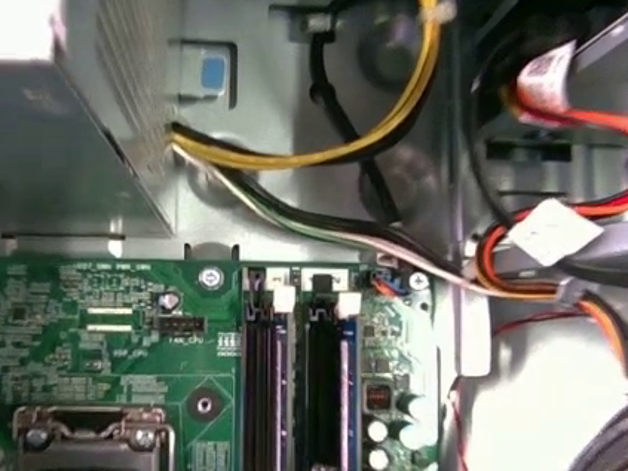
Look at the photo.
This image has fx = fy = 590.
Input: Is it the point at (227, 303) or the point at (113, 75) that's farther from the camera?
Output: The point at (227, 303).
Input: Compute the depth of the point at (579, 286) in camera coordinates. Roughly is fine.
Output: About 19cm.
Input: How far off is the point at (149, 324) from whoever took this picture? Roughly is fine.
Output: About 20cm.
